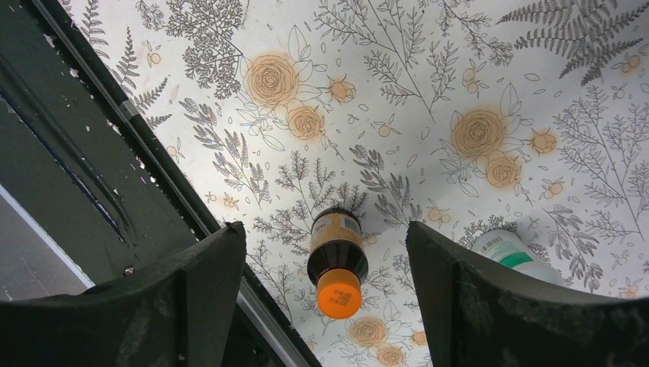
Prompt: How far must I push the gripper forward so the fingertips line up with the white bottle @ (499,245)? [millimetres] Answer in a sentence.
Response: In the gripper's forward direction, the gap from the tips to the white bottle @ (499,245) measures 59 mm.

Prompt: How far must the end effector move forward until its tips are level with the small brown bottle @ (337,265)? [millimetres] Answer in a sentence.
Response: The forward distance from the fingertips along the tool axis to the small brown bottle @ (337,265) is 19 mm.

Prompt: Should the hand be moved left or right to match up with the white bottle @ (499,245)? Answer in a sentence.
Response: The lateral correction needed for the white bottle @ (499,245) is to the right.

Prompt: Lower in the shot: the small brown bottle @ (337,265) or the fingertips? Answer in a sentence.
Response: In the shot, the small brown bottle @ (337,265) appears lower than the fingertips.

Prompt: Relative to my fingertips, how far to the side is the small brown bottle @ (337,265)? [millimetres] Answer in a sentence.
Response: The lateral shift required before the jaws line up with the small brown bottle @ (337,265) is 7 mm right.

